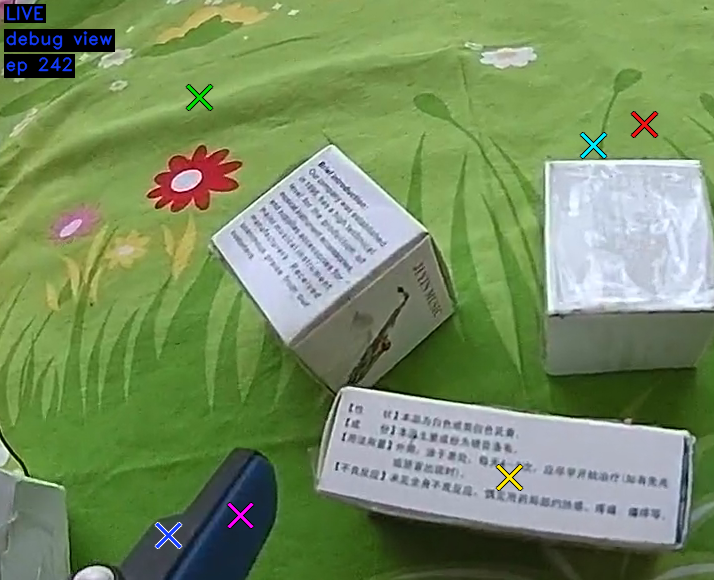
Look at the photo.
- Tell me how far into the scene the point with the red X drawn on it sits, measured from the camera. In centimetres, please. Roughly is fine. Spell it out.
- eighteen centimetres
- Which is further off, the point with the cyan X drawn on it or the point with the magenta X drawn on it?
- the point with the cyan X drawn on it
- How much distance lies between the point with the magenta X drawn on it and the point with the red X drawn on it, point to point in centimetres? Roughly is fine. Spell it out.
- sixteen centimetres
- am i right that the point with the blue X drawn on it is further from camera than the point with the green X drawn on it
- no
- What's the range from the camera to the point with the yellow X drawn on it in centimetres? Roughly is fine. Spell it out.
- eleven centimetres
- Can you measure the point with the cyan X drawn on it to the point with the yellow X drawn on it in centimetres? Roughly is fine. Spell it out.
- twelve centimetres
